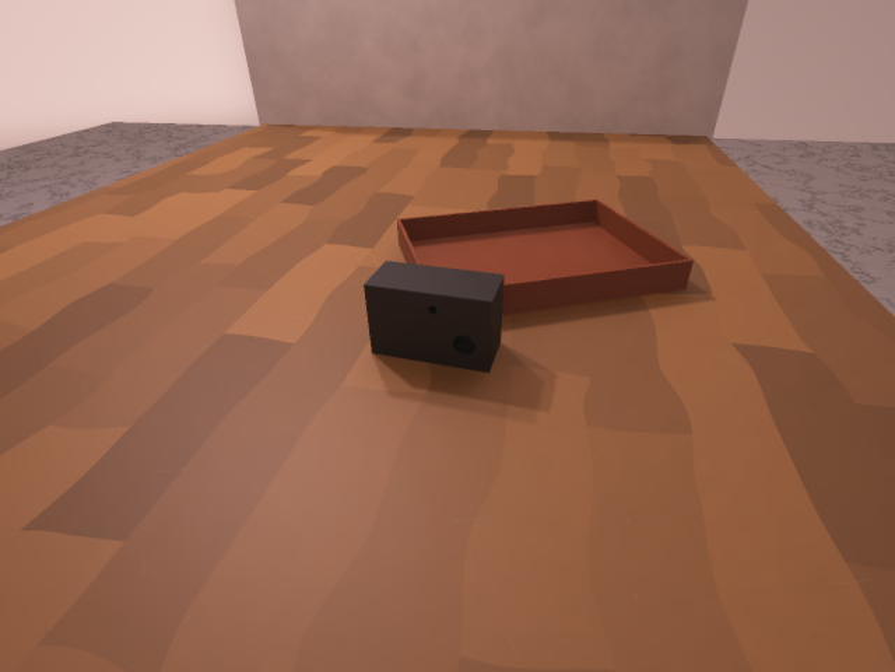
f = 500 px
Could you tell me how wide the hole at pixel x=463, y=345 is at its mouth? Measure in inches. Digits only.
0.6
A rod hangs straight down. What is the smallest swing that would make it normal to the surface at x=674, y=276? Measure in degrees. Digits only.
90
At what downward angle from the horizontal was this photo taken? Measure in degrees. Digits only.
33
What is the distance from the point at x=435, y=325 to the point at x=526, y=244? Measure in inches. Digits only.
9.2
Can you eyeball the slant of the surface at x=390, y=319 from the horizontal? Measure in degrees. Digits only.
90
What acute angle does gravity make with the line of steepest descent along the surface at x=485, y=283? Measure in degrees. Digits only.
90
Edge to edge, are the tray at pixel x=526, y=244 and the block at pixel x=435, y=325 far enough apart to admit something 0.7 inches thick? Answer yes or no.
No
